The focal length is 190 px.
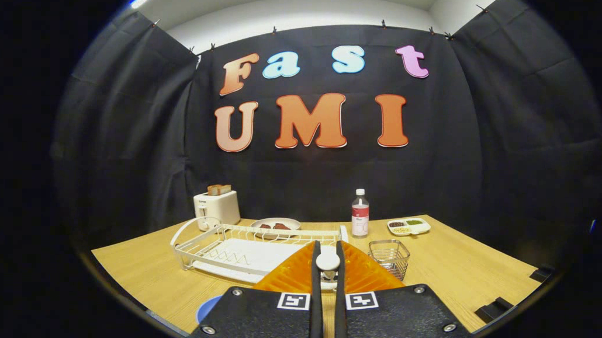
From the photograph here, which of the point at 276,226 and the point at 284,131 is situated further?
the point at 284,131

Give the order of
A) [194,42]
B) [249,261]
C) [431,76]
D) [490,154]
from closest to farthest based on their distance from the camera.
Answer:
[249,261] < [490,154] < [431,76] < [194,42]

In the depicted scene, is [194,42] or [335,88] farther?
[194,42]

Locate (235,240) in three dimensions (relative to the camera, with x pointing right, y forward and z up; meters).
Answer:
(-0.232, 0.594, -0.280)

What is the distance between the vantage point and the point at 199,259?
335 mm

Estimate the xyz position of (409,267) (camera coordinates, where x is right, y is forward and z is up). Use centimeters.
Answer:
(25.0, 34.9, -28.1)

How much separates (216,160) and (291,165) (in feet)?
1.446

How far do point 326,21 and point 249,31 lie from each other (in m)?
0.550

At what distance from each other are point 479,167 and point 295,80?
109.9cm

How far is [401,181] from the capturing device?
2.643 ft

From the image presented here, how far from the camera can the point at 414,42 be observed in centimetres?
75.3

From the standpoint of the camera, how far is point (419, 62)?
0.759m

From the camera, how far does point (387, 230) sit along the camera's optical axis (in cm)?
62.4

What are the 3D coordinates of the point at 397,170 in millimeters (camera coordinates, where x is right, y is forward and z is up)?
(444, 810, -9)

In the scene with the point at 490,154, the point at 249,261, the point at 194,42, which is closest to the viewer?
the point at 249,261

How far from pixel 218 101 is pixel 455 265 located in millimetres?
1333

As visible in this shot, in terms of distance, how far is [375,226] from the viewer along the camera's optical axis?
0.684m

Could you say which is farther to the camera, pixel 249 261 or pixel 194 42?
pixel 194 42

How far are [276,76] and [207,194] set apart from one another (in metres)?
0.763

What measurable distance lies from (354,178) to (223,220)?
604 mm

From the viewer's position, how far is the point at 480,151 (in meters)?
0.647

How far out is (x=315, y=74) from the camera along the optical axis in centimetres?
88.5

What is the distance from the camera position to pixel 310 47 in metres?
0.890
